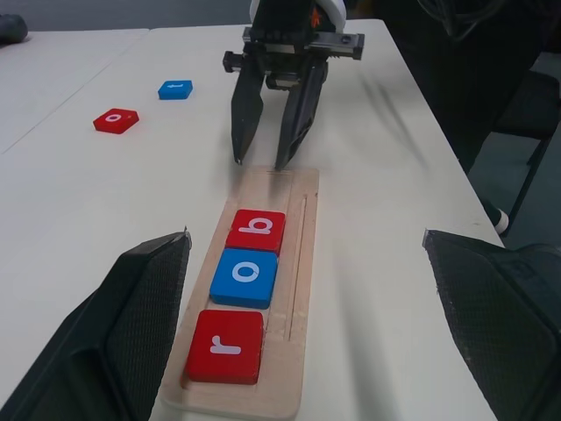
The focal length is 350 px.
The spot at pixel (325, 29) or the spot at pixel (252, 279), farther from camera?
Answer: That would be the spot at pixel (325, 29).
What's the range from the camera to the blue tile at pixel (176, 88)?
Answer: 367 mm from the camera.
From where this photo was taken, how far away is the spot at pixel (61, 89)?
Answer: Estimated at 400 mm.
